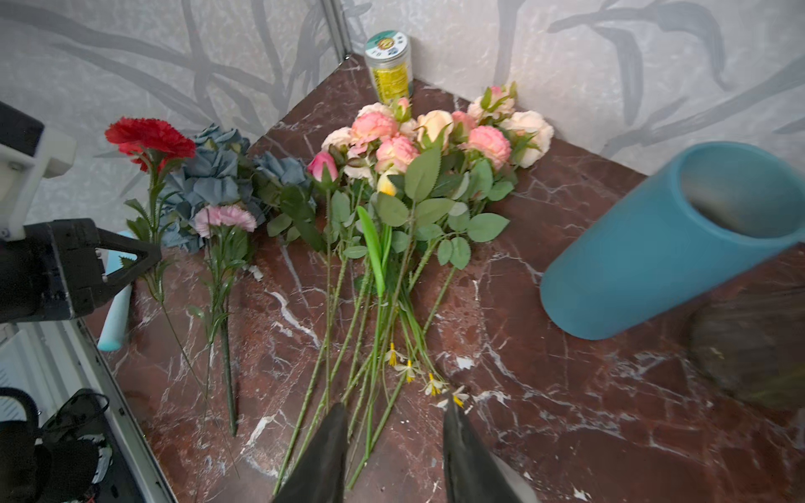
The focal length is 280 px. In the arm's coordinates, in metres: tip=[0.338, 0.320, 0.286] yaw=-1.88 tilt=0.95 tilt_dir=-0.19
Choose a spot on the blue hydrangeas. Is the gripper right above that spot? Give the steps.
Blue hydrangeas: at (213, 174)
Going straight down, the gripper lands at: (430, 413)
Offset right in the image ≈ -0.274 m
Offset up in the image ≈ 0.265 m
Image right, in the arm's axes = (cos(yaw), sin(yaw)) = (cos(-1.88), sin(-1.88)) = (-0.304, -0.953)
Image up, in the arm's axes = (-sin(yaw), cos(yaw)) = (0.953, -0.304)
Move = offset right * image right + offset up * image up = -0.274 * (-0.304, -0.953) + 0.265 * (0.953, -0.304) = (0.336, 0.181) m
Goal = tip + move = (0.338, 0.320) + (0.336, 0.181) = (0.674, 0.501) m
Length of the move = sqrt(0.336^2 + 0.181^2) = 0.382 m
Lined up (within 0.02 m)? 0.382 >= 0.02, so no
